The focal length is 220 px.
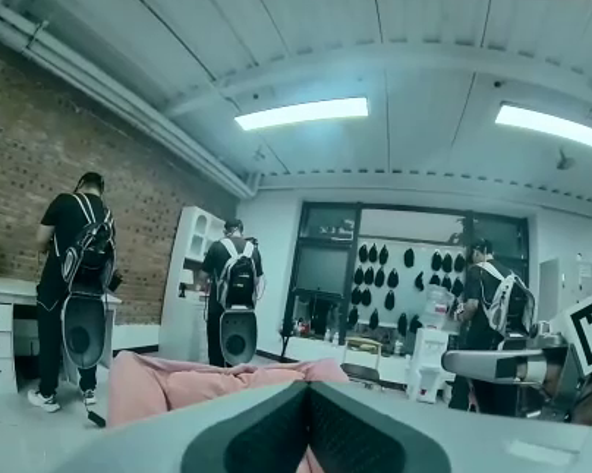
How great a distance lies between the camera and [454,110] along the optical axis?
165.4 cm

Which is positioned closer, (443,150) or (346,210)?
(443,150)

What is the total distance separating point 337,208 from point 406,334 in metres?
2.137

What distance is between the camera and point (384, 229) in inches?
123.14

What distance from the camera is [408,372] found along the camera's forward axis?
85.00 inches

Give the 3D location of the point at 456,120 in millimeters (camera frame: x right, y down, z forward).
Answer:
(1513, -1166, 1748)

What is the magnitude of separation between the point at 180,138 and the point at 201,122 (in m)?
0.404

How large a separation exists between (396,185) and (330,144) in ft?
3.462

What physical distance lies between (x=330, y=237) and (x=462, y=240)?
1.936 metres

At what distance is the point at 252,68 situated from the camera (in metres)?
1.756

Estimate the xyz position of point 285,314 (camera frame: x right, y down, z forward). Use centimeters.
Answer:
(-17.0, 116.3, 315.7)

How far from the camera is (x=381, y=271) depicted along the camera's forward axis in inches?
117.14

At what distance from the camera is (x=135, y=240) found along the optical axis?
2.183 metres

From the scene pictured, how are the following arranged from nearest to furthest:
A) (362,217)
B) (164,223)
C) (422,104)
(422,104), (164,223), (362,217)

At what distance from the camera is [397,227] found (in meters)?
3.062

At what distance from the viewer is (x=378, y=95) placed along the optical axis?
5.903 ft

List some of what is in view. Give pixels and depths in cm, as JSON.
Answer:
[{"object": "pink cushion", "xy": [213, 381], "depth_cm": 43.2}]

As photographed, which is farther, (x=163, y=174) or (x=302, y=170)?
(x=302, y=170)
